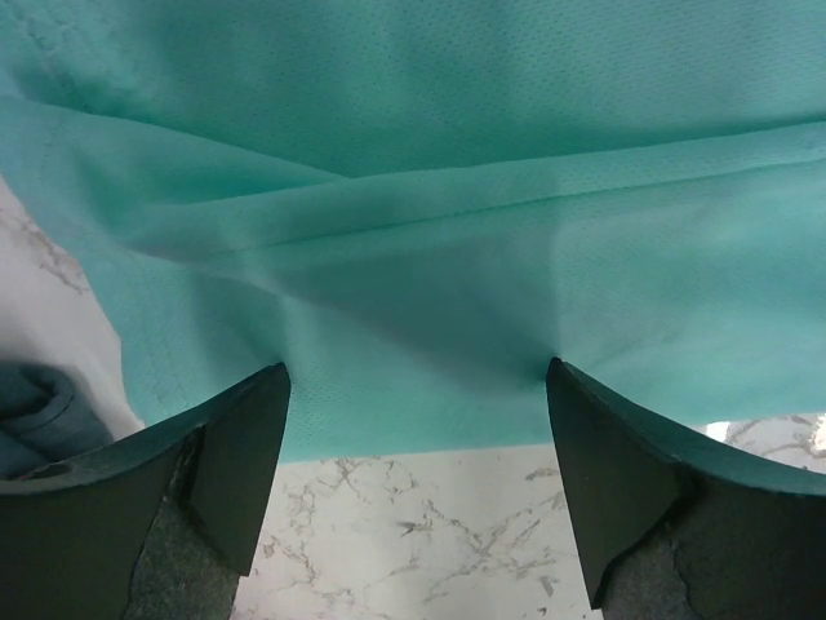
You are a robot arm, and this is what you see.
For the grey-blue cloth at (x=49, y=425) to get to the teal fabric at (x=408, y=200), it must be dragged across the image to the right.
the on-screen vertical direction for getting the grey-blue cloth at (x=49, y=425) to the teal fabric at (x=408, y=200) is up
